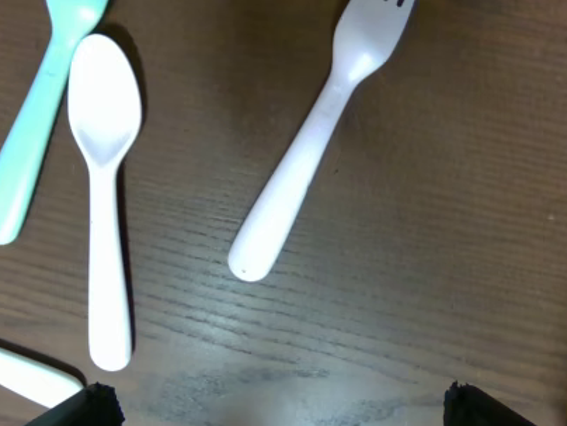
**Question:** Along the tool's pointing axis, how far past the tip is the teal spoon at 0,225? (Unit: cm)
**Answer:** Approx. 12.8cm.

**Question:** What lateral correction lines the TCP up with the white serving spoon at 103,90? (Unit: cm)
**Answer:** Left 7.5cm.

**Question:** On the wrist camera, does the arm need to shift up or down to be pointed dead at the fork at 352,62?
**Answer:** Up.

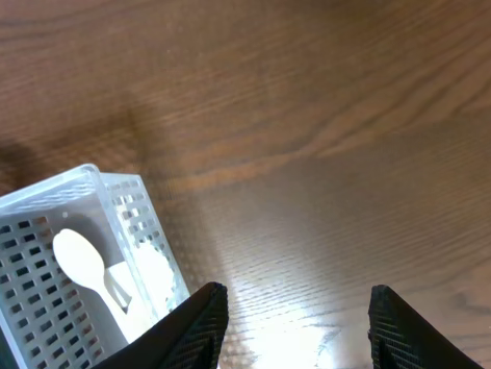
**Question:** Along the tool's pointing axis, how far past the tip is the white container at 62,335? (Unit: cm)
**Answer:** Approx. 15.4cm.

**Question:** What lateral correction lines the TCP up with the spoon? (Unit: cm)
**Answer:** Left 22.1cm.

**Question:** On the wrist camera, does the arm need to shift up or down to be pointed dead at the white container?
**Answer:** Down.

